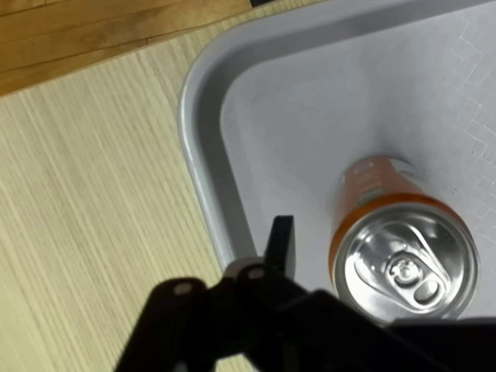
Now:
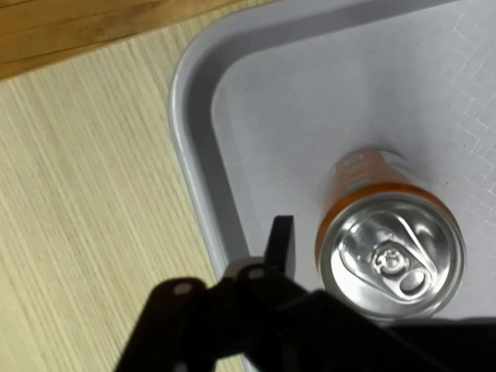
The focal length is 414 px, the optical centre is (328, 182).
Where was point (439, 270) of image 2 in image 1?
[452, 279]
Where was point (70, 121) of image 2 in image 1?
[80, 132]
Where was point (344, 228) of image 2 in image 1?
[358, 239]
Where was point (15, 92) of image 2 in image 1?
[26, 104]
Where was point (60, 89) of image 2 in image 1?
[70, 100]
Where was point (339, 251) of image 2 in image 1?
[353, 262]
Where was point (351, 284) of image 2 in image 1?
[364, 293]
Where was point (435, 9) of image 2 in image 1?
[442, 18]
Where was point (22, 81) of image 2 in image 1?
[32, 93]
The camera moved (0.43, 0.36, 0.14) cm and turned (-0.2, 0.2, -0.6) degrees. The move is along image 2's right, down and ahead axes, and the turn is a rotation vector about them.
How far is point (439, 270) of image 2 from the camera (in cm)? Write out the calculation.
Same point in image 1: (452, 279)
Lens distortion: small
Corrected for the turn = (452, 279) rotated by (0.2, -0.2, 0.6) degrees = (449, 279)
Parallax in x = 449 - 439 = 10 px
Pixels from centre = 449 - 328 = 121 px
Depth = (focal length * move right - pixels from centre * move ahead) / parallax = (414 * 0.43 - 121 * 0.14) / 10 = (178.02 - 16.94) / 10 = 161.08 / 10 = 16.1 cm
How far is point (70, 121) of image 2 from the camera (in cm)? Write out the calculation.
Same point in image 1: (80, 132)
Lens distortion: small
Corrected for the turn = (80, 132) rotated by (0.2, -0.2, 0.6) degrees = (78, 128)
Parallax in x = 78 - 70 = 8 px, too small to triangulate
Estimated depth ≈ 25.0 cm
